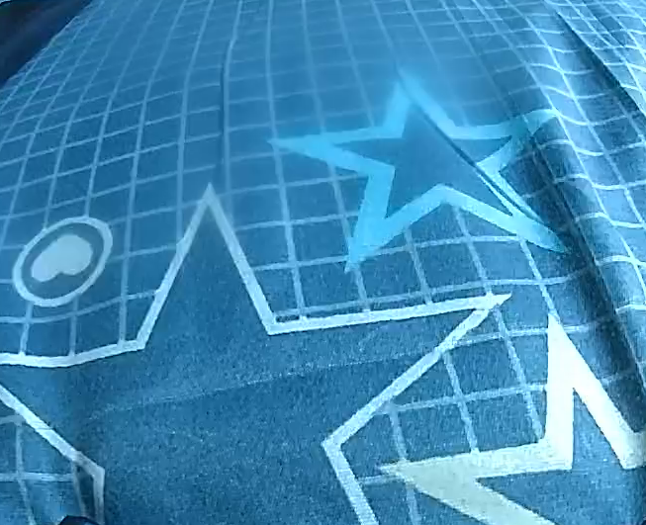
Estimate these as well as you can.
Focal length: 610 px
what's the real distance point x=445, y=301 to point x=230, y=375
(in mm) 44
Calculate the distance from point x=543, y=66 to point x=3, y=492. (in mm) 181
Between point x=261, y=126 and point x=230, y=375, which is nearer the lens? point x=230, y=375
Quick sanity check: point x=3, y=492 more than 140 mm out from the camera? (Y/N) N
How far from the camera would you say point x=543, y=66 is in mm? 172
